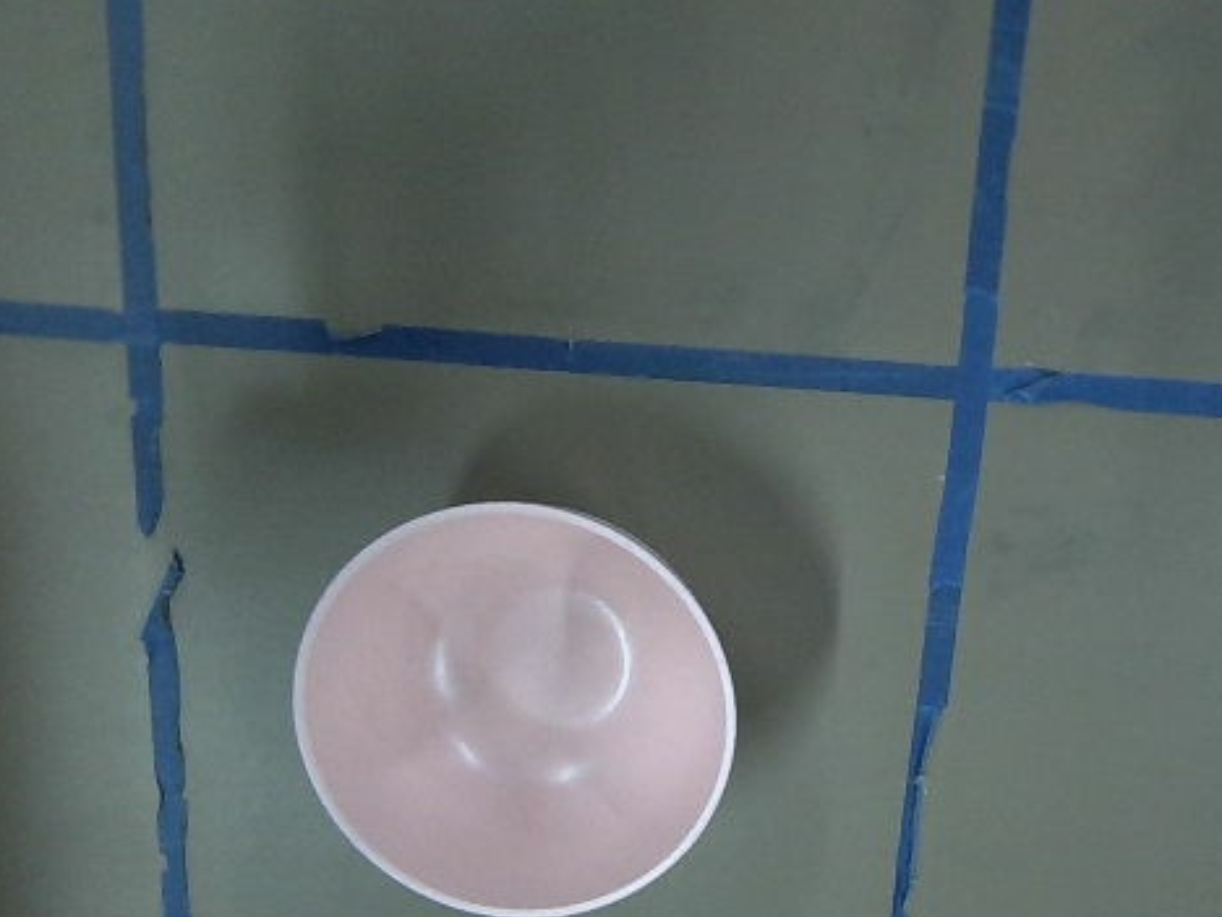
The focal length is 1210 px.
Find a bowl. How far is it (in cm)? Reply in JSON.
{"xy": [518, 704], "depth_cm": 38.3}
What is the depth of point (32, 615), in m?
0.38
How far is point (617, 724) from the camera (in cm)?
38.0
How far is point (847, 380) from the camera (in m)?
0.36
